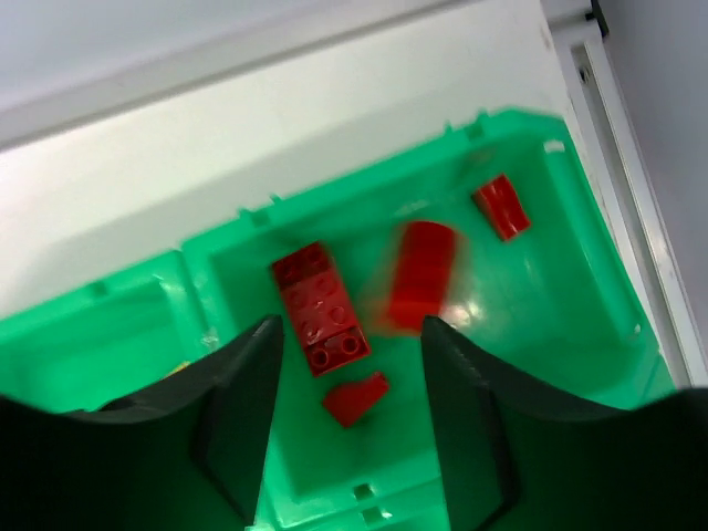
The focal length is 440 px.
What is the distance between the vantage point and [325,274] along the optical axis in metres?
0.221

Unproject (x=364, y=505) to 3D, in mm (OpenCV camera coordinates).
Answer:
(5, 89, 160)

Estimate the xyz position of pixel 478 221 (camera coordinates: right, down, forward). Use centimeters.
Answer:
(7.0, -2.3, 23.8)

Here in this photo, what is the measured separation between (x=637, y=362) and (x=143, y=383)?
0.246 m

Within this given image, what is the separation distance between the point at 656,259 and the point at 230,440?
0.846 feet

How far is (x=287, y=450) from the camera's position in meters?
0.168

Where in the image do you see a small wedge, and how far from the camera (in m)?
(356, 396), 0.224 m

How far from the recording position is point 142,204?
0.253 metres

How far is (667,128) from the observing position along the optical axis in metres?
0.235

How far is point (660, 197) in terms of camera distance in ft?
0.822

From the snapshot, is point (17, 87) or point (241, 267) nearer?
point (241, 267)

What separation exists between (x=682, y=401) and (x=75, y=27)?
277 millimetres

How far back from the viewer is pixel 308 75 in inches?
9.85

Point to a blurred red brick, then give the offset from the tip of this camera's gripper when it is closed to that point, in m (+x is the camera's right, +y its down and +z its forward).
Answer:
(418,276), offset (0.034, -0.015, 0.066)

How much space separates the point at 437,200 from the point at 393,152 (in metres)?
0.039

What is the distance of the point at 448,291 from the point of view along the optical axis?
218 millimetres

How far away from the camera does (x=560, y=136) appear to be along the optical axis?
18.7 cm

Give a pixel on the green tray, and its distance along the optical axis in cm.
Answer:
[221, 239], 17.1 cm

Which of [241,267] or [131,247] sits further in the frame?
[131,247]
